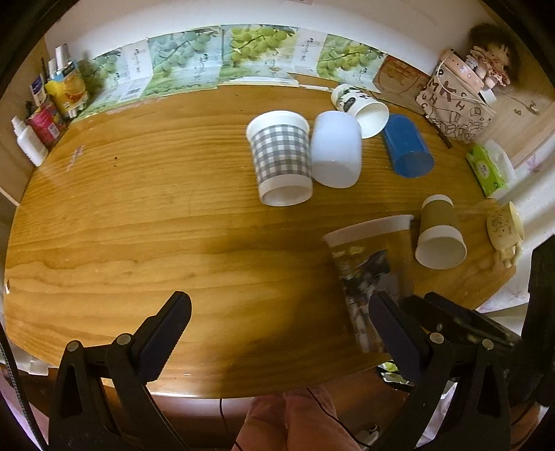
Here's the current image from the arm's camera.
1. Width across the grey checked cup at 280,147, please. Tell me briefly.
6 centimeters or so.
2. Along the viewing direction, how far away is the grey checked cup at 280,147? Tell me briefly.
Roughly 19 centimeters.
3. What's the camera depth reading for the frosted white cup at 336,144? Tell me briefly.
The frosted white cup at 336,144 sits about 21 centimeters away.
